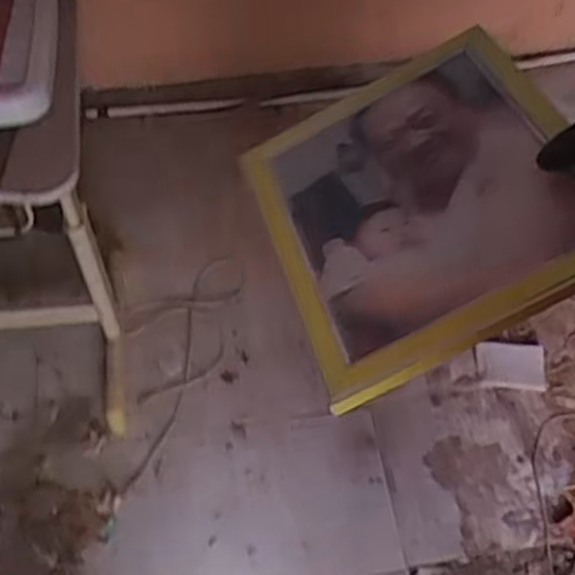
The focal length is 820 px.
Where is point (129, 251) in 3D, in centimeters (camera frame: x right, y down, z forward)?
(-31.1, -7.0, 162.0)

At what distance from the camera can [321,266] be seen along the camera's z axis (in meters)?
0.59

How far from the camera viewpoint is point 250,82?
6.381 feet

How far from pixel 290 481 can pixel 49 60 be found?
810 mm

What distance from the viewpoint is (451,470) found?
142.7 centimetres

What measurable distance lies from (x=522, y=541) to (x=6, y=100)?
104.5cm

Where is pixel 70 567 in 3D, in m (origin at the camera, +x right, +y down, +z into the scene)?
(-0.341, 0.440, 1.304)

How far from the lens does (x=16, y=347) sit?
4.741 feet

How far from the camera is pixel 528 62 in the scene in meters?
2.02

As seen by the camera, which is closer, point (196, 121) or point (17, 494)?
point (17, 494)

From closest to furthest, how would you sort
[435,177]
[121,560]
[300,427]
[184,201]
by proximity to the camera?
[435,177] < [121,560] < [300,427] < [184,201]

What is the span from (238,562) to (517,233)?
3.083 ft

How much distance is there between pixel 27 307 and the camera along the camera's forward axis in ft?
4.67

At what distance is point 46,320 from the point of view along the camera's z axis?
1448mm

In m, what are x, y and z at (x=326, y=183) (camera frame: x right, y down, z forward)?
(0.031, -0.085, 0.662)

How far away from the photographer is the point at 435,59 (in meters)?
0.70

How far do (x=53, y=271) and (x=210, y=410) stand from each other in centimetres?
45.4

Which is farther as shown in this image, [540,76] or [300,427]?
[540,76]

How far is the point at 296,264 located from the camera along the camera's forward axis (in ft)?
2.00

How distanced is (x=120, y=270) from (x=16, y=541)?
1.741 ft

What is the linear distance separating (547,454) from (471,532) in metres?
0.22

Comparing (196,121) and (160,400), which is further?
(196,121)

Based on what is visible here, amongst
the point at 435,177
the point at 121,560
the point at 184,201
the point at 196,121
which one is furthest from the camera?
the point at 196,121
